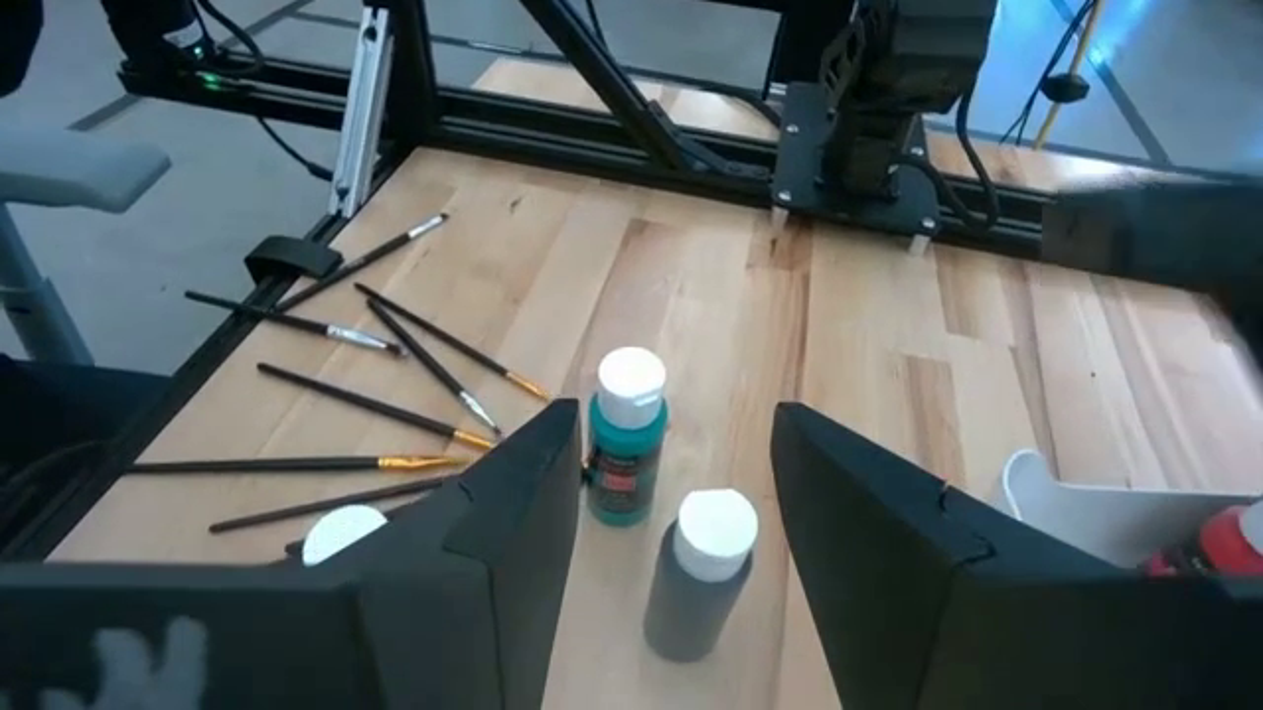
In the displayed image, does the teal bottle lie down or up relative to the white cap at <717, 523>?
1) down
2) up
2)
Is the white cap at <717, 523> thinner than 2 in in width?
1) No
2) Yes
2)
